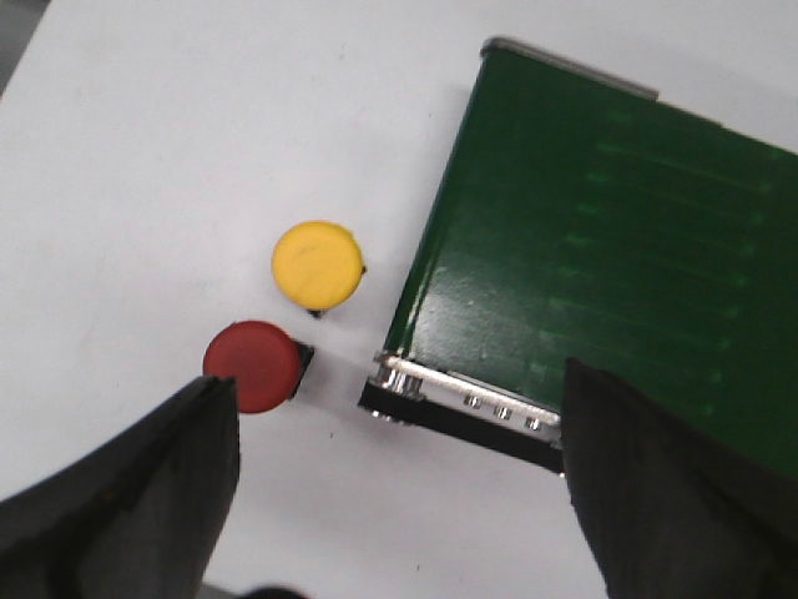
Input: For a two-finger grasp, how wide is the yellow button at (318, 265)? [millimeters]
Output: 39mm
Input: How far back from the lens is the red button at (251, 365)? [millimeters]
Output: 251mm
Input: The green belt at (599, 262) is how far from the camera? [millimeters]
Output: 271mm
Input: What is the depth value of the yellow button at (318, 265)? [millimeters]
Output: 257mm
